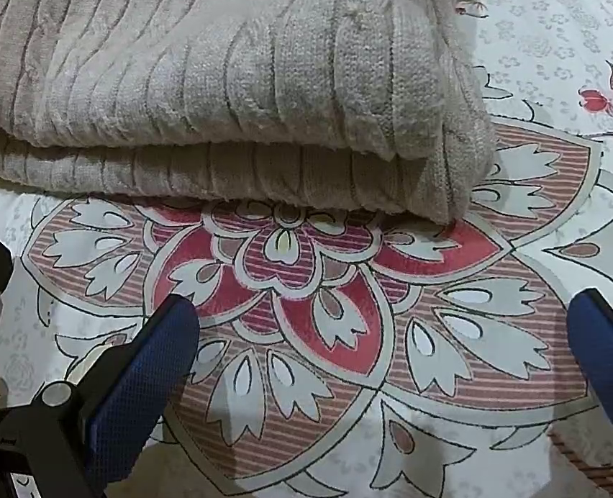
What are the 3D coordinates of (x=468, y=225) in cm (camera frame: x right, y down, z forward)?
(4.3, -0.6, 11.3)

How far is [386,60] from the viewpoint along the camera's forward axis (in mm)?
83

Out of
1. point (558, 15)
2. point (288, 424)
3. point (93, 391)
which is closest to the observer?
point (93, 391)

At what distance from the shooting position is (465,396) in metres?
0.096

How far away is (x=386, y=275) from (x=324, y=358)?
0.026m

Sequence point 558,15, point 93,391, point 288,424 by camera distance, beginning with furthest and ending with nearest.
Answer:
point 558,15, point 288,424, point 93,391

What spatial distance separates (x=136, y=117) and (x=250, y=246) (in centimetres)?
4.6

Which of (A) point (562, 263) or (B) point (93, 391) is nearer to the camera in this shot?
(B) point (93, 391)

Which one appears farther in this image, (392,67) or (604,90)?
(604,90)

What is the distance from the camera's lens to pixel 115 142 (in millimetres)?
118

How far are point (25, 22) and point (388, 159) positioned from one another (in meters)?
0.138

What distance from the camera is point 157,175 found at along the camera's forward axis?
4.88 inches

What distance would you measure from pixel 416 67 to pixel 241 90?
3.8cm

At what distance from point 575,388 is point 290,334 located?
0.237 feet

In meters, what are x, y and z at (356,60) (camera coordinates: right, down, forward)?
(0.009, -0.038, 0.084)

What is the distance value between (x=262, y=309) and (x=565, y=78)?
12.5cm

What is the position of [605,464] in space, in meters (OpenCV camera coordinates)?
(0.068, 0.057, 0.080)

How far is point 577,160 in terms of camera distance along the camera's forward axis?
4.47 inches

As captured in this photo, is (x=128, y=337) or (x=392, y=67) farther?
(x=128, y=337)

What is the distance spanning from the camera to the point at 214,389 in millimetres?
108

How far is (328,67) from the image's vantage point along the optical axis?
85mm

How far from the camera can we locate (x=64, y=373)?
0.375 feet

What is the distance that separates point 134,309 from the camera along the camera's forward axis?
0.394 feet
